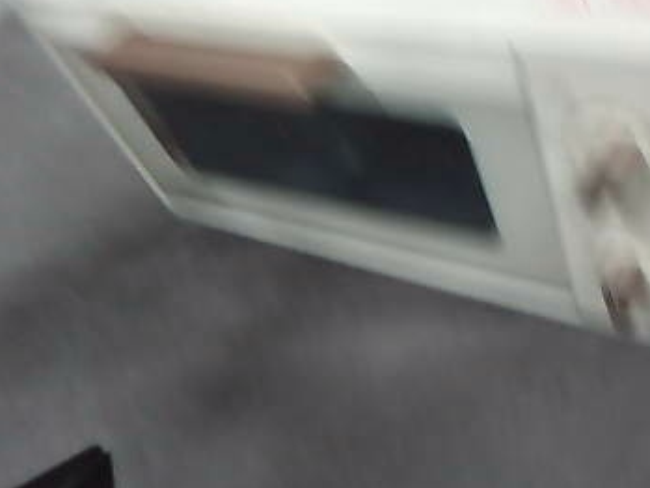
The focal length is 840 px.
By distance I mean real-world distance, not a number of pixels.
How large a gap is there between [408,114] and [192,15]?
105mm

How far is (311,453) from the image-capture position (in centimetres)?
44.4

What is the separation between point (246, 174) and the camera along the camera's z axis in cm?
55.0

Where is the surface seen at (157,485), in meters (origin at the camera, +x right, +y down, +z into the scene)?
(-0.091, 0.132, 0.466)

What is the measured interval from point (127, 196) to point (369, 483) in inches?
12.79

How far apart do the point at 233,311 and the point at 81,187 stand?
8.50 inches

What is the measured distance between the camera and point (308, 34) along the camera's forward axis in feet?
1.119

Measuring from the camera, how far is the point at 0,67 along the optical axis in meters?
0.860

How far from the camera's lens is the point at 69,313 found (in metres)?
0.584

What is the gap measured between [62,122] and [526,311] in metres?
0.471

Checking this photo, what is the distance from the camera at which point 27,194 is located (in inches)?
27.45

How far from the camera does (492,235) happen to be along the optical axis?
397mm

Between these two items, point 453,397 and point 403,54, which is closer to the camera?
point 403,54

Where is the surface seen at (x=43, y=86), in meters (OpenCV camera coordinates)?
(-0.256, -0.144, 0.804)

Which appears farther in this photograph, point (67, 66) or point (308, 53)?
point (67, 66)

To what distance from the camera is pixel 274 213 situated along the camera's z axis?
520 millimetres

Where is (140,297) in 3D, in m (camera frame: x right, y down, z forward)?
(-0.122, 0.036, 0.570)

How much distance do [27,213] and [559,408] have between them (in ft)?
1.485

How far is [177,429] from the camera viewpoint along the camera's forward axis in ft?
1.596

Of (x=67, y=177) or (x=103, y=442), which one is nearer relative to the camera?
(x=103, y=442)

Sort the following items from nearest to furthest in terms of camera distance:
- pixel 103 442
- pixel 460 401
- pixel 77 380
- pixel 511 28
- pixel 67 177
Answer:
pixel 511 28 < pixel 460 401 < pixel 103 442 < pixel 77 380 < pixel 67 177

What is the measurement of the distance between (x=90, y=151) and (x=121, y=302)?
185 millimetres

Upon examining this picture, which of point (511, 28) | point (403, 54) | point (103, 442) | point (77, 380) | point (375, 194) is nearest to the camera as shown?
point (511, 28)
